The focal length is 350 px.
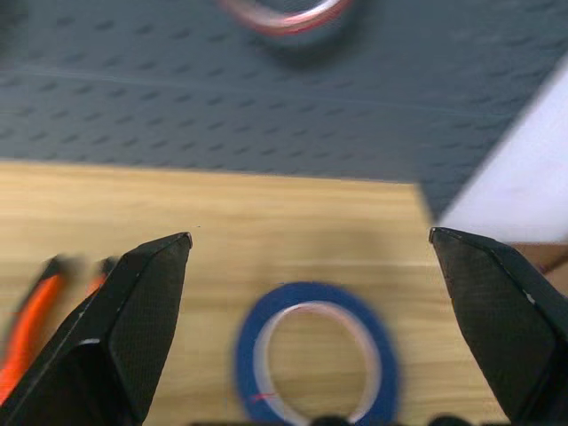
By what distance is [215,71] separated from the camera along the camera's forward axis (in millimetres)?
258

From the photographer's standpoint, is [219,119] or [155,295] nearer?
[155,295]

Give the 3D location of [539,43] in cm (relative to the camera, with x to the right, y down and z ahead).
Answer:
(18.6, -12.1, 24.8)

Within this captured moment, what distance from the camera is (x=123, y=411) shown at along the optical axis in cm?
6.4

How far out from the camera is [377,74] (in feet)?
0.855

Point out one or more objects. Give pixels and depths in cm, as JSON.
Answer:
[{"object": "blue tape", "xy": [312, 356], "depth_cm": 21.4}]

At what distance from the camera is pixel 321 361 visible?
8.35 inches

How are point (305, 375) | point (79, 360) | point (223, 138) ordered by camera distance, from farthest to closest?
point (223, 138), point (305, 375), point (79, 360)

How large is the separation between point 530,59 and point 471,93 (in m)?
0.043

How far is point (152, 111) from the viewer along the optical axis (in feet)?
0.938

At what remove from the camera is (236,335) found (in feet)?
0.705

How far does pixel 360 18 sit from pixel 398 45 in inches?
1.42

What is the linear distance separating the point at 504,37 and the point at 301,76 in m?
0.144

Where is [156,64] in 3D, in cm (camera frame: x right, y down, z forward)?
(-9.0, -10.8, 25.3)

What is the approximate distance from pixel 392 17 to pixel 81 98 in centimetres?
23.8

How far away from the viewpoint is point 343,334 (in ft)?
0.741

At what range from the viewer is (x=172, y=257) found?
0.299 ft
